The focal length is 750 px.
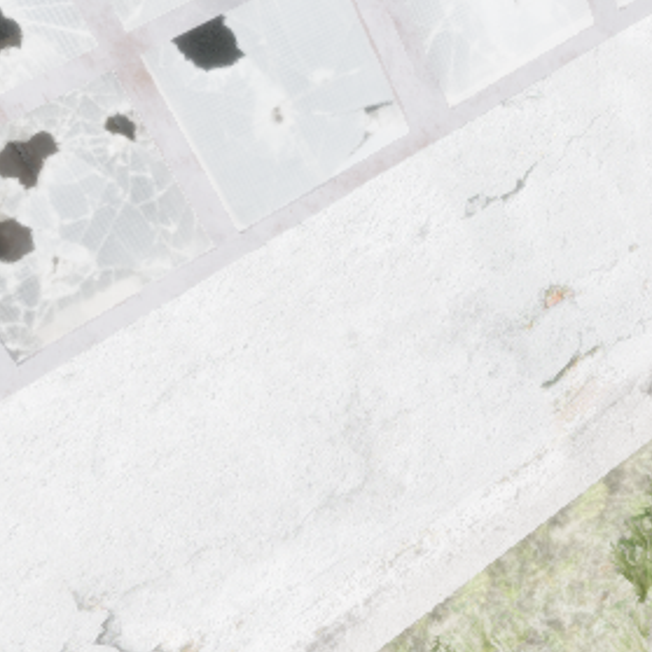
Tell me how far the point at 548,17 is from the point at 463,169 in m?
9.72

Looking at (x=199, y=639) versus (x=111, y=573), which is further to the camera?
(x=199, y=639)

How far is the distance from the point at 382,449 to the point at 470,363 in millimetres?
758

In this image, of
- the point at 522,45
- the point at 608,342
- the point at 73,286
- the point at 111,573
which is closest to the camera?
the point at 111,573

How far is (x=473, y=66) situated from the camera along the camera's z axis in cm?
1596

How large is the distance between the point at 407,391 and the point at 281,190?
36.2 feet

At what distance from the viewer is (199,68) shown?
20.8 metres

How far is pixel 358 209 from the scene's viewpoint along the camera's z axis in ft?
13.7

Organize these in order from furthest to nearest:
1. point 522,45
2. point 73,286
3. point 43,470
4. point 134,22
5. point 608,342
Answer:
1. point 134,22
2. point 522,45
3. point 73,286
4. point 608,342
5. point 43,470

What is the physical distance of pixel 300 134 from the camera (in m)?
16.5

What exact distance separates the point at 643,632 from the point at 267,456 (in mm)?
2247

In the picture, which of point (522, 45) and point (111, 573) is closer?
point (111, 573)

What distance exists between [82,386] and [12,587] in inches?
44.0

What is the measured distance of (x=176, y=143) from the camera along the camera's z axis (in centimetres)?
377

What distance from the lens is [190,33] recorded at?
20381 mm

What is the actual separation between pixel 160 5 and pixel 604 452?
61.6 feet

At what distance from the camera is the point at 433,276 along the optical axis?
4.46 m

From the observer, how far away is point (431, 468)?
486cm

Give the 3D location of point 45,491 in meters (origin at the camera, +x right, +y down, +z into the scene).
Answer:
(-1.44, 0.82, 4.09)

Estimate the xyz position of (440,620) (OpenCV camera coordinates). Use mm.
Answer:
(733, 1807, 5088)

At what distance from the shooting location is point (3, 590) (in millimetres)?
4186

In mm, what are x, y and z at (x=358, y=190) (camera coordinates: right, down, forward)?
(187, -782, 4135)

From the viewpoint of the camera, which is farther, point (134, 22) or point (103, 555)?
point (134, 22)
